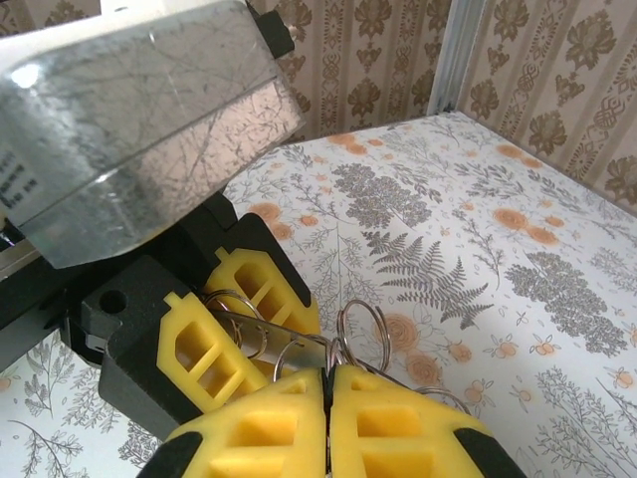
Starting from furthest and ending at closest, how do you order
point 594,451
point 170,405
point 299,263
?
point 299,263 > point 594,451 > point 170,405

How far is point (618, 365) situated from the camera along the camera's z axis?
0.334 m

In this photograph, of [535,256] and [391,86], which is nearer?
[535,256]

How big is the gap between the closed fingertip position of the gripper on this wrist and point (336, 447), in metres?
0.034

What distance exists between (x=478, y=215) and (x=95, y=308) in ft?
1.531

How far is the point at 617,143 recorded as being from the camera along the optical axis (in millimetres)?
529

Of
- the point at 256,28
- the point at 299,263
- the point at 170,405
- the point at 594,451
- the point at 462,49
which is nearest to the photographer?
the point at 256,28

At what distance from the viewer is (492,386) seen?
31.6 centimetres

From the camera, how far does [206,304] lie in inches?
4.66

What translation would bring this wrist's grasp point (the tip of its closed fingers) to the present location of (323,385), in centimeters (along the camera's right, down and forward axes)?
(-0.1, -0.6, -1.4)

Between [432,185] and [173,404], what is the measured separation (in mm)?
486

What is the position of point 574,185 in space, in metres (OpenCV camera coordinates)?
(0.359, -0.075, 0.545)

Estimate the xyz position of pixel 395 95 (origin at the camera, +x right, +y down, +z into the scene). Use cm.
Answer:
(14.1, -27.2, 73.5)

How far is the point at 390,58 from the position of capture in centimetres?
68.2

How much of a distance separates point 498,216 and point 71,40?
1.664 feet

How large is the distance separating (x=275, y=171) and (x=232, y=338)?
439 mm

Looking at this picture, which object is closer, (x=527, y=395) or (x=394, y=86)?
(x=527, y=395)

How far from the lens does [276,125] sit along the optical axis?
0.205 feet

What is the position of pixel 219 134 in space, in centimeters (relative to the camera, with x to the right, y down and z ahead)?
(-1.4, -1.5, 5.5)

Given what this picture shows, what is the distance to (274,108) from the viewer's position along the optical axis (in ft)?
0.206

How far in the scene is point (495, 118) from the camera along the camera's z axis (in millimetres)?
702

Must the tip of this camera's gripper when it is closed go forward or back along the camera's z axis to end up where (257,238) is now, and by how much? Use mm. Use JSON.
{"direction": "forward", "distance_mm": 33}

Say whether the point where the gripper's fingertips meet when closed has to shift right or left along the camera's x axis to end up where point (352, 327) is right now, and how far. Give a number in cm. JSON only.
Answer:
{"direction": "right", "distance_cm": 2.7}

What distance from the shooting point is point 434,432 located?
0.203ft

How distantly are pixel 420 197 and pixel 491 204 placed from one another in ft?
0.300

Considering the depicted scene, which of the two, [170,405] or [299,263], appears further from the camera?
[299,263]

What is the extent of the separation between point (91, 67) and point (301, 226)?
1.354 ft
